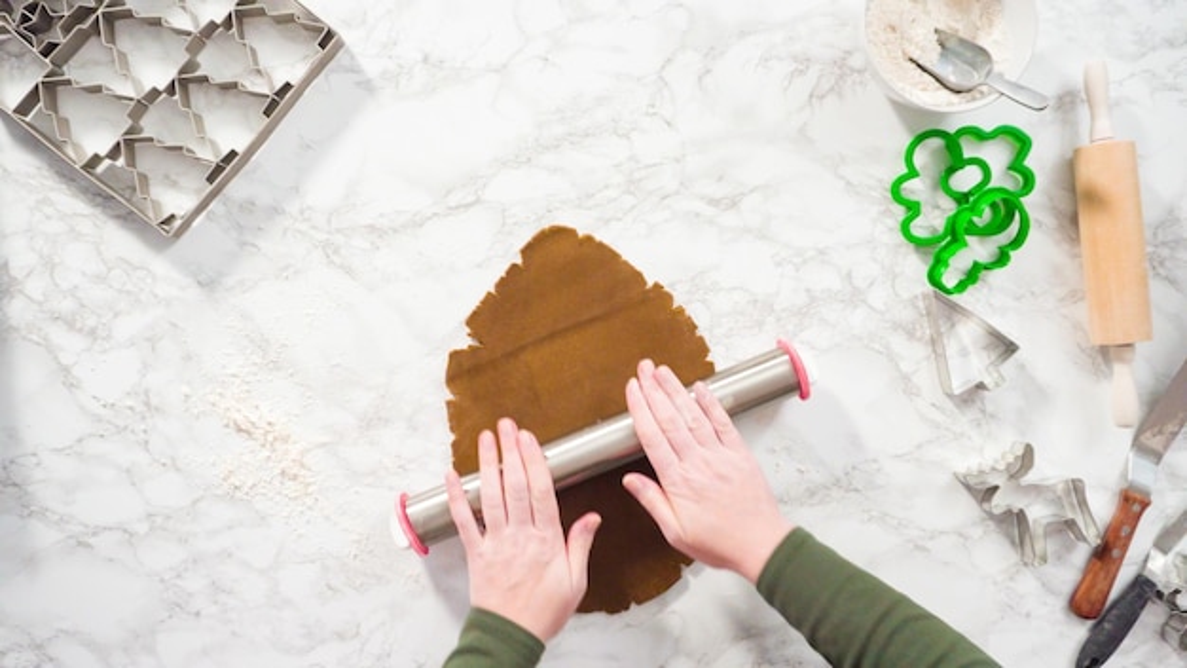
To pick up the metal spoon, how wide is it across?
3.8 cm.
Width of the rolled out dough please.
21.5 cm.
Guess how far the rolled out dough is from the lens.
96.2 cm.
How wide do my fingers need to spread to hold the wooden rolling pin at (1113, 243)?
4.9 cm.
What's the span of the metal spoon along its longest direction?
11.2 cm.
